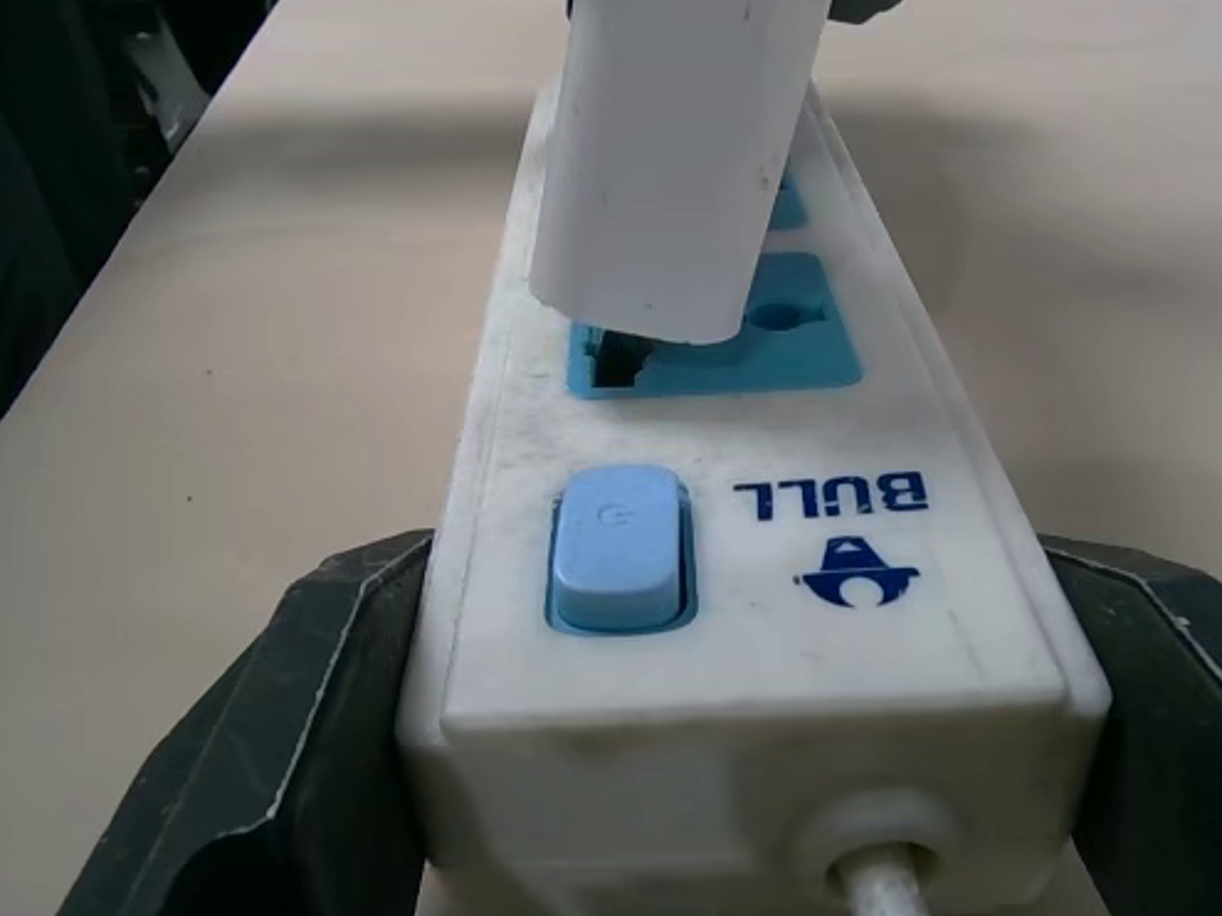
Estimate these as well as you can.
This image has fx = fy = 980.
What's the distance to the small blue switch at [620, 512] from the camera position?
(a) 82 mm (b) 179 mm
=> (a) 82 mm
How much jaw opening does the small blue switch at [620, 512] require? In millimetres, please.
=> 10 mm
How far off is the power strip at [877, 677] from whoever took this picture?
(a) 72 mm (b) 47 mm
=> (a) 72 mm
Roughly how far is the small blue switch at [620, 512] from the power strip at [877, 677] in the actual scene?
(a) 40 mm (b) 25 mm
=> (b) 25 mm
